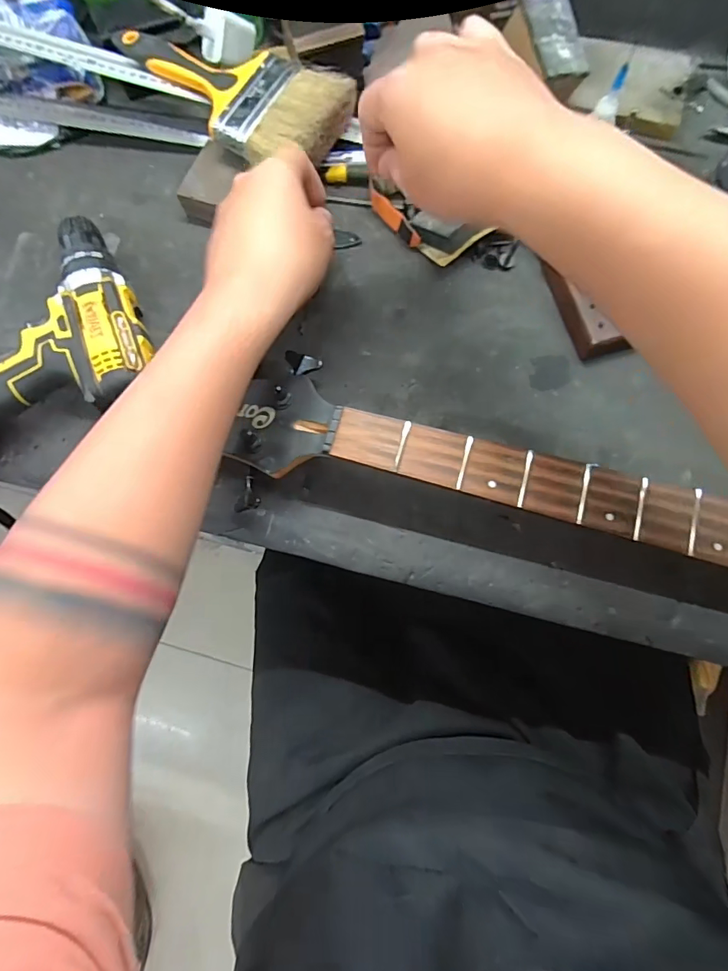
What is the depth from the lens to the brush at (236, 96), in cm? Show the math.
Opposite edges: (121, 53), (355, 81)
Physical size across the line of sight ≈ 21.7 cm
Size in the image = sqrt((355 - 121)^2 + (81 - 53)^2) = 236 px
Focal length ≈ 470 px
Distance = focal length * physical size / size in the image = 470 * 21.7 / 236 = 43.2 cm
